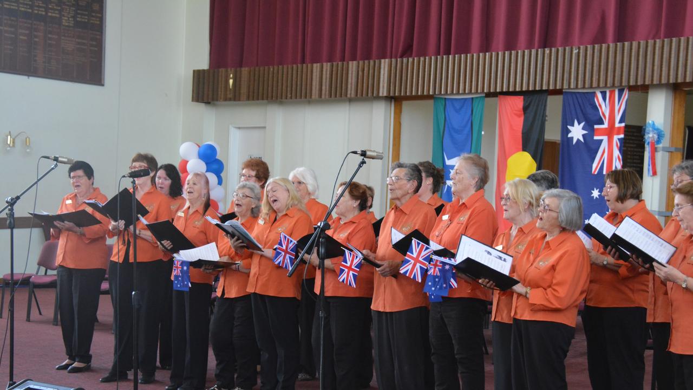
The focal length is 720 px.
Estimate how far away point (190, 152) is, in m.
8.969
